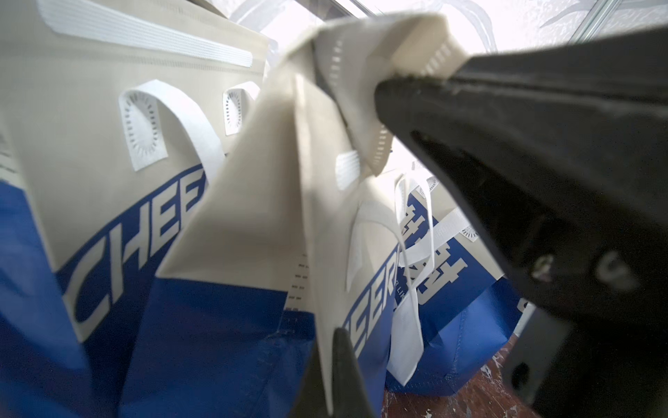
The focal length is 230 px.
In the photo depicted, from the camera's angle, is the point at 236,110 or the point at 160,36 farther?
the point at 236,110

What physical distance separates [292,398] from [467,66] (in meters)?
0.133

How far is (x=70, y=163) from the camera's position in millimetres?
79

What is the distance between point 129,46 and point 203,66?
0.161 feet

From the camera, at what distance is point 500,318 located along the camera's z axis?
262mm

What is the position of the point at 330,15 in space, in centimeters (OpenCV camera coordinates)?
(-0.3, -32.1, 41.6)

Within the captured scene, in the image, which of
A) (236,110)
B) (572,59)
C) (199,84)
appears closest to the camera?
(572,59)

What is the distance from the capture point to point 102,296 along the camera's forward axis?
0.306 ft

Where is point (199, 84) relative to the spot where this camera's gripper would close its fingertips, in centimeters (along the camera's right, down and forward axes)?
(-7.8, -11.9, 4.2)

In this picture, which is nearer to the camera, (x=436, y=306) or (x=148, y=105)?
(x=148, y=105)

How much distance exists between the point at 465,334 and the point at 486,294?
4.7 cm

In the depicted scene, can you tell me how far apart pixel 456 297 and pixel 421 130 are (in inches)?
8.84

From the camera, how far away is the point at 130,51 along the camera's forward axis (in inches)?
3.68

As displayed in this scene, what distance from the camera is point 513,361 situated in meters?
0.073

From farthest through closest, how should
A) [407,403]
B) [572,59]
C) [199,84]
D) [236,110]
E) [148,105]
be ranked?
[407,403], [236,110], [199,84], [148,105], [572,59]

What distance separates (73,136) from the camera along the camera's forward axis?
3.09 inches

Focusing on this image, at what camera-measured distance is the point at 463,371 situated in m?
0.277

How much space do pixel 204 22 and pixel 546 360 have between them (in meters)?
0.197

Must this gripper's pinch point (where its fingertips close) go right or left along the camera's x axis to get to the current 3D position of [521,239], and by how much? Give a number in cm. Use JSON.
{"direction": "right", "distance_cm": 5.5}

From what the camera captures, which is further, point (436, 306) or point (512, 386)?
point (436, 306)

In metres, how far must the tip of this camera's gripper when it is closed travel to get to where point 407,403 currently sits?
0.279

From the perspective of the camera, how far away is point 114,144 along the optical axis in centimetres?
9.3

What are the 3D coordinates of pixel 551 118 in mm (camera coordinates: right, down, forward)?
(39, -15, 41)

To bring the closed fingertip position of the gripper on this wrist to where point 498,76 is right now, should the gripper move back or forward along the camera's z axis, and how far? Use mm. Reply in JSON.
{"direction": "back", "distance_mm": 46}

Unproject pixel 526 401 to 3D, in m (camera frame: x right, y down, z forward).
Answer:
(0.051, 0.047, 0.061)

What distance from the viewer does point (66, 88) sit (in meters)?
0.075

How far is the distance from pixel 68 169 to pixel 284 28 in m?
0.426
